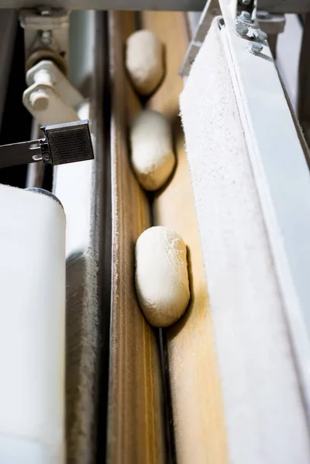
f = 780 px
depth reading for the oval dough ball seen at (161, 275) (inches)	40.9
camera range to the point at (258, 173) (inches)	37.1
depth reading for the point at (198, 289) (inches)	41.3
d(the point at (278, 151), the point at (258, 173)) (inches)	1.6
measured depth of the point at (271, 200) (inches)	36.1
